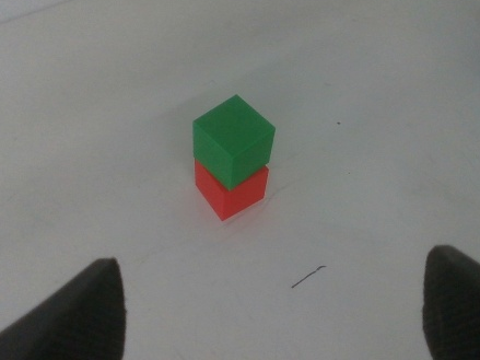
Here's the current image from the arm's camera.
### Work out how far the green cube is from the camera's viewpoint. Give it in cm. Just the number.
41.2

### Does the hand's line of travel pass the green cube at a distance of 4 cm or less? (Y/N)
N

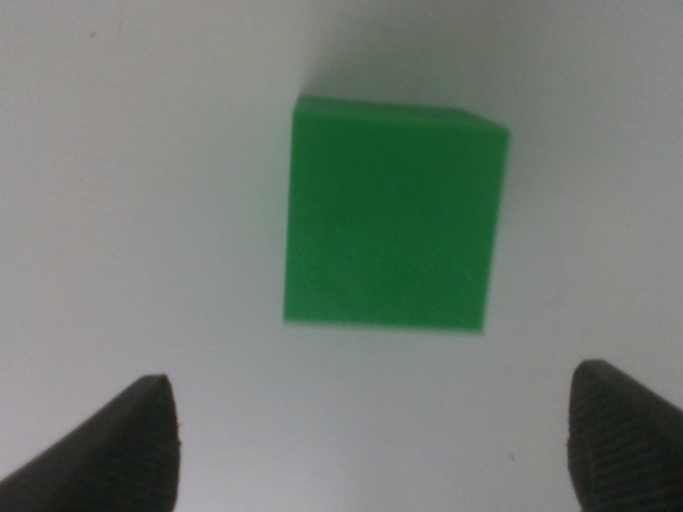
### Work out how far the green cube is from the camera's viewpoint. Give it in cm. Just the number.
14.2

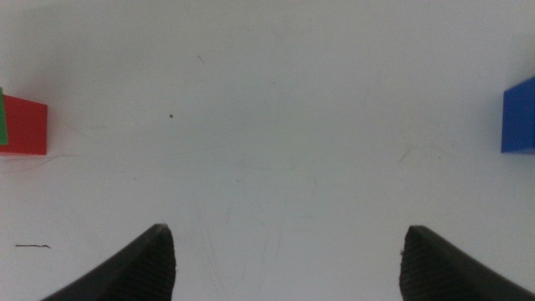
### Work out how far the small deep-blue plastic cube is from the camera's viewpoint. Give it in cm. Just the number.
28.3

